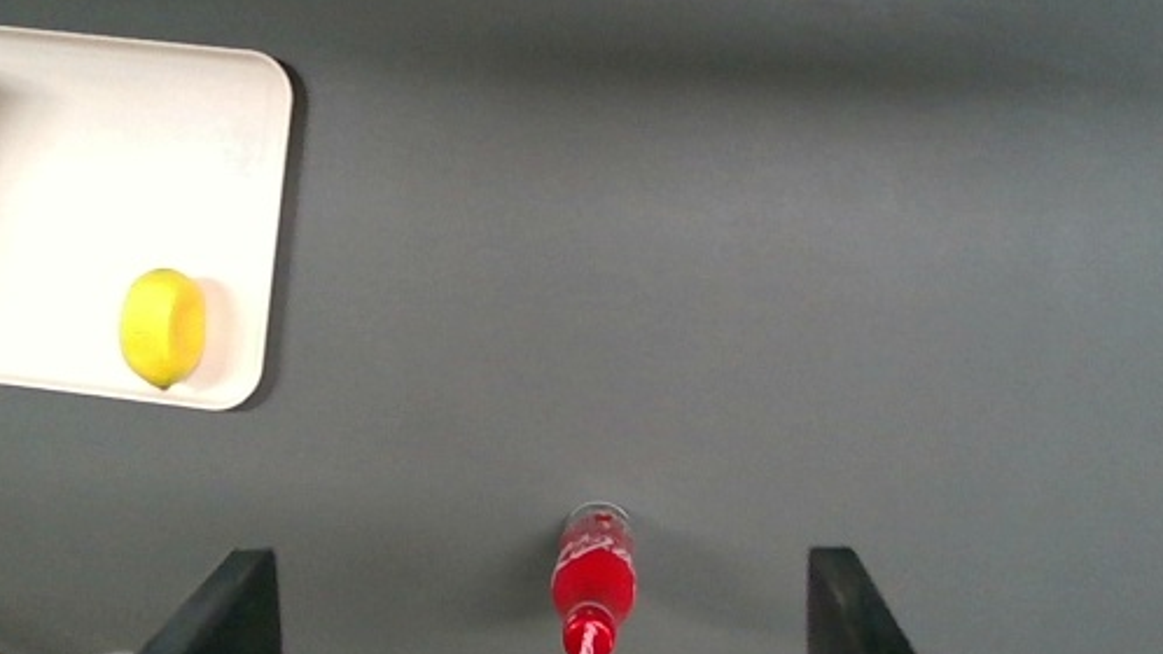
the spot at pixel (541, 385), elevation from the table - 0.0 cm
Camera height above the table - 66.2 cm
